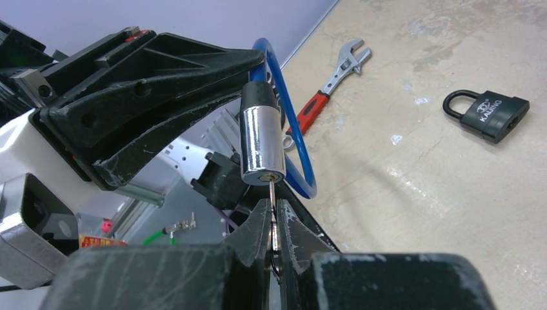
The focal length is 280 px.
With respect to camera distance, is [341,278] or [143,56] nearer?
[341,278]

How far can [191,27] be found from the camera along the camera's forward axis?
57.9cm

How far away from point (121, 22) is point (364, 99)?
47.0 cm

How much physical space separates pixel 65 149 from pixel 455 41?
0.512 meters

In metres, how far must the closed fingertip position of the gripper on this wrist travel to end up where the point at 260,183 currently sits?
0.016

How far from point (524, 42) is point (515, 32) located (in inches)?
0.83

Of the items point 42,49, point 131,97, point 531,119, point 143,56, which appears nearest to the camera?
point 131,97

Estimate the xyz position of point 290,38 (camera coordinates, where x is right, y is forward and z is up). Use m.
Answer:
(0.030, 0.702, 0.302)

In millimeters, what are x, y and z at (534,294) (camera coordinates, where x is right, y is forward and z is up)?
(258, 280, -137)

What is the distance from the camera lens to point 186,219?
65.6 centimetres

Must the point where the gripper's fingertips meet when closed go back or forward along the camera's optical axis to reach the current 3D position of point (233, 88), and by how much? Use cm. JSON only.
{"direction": "forward", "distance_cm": 3.8}

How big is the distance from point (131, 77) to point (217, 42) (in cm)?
49.8

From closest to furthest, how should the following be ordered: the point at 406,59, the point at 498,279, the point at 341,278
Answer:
the point at 341,278 < the point at 498,279 < the point at 406,59

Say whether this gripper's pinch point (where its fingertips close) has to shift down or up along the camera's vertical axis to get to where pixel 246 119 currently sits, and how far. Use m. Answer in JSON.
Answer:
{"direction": "up", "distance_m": 0.048}

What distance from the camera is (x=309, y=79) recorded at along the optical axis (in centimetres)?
59.6

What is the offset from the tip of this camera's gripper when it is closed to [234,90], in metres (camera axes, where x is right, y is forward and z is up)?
(-0.028, 0.038, 0.071)

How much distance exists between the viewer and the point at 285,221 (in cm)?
10.5

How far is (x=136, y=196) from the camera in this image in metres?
0.716

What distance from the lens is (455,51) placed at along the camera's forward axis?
425mm

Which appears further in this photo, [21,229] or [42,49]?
[42,49]

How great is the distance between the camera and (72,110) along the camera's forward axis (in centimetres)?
13.4

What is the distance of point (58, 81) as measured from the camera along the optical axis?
5.92 inches

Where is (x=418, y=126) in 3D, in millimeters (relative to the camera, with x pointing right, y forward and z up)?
(209, 415, 48)

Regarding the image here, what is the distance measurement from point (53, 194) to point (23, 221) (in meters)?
0.037

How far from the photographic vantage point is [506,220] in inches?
12.39

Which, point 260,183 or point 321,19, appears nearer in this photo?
point 260,183

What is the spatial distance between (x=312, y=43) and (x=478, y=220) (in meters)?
0.481
